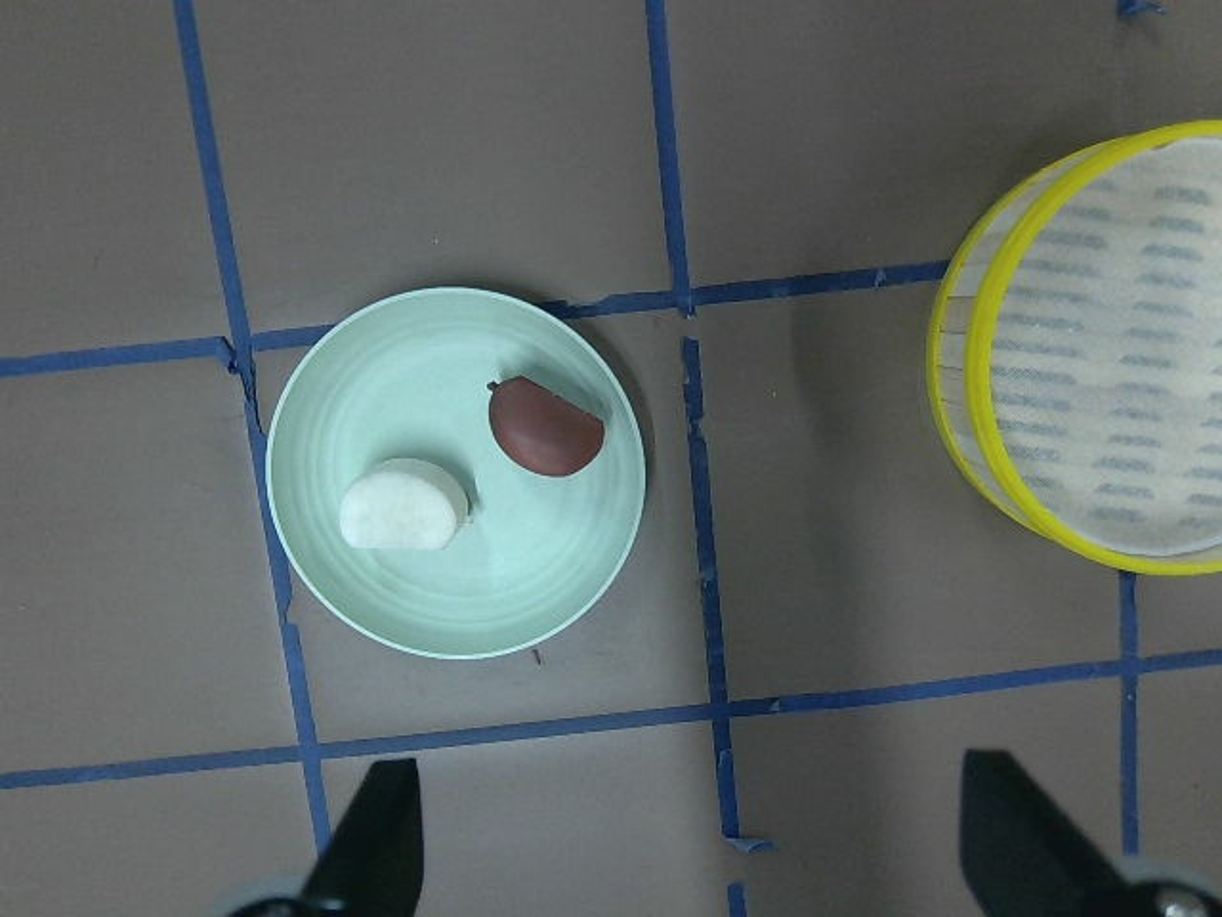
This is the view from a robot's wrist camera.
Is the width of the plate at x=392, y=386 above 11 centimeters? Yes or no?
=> yes
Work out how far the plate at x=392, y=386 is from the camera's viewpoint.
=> about 48.3 centimeters
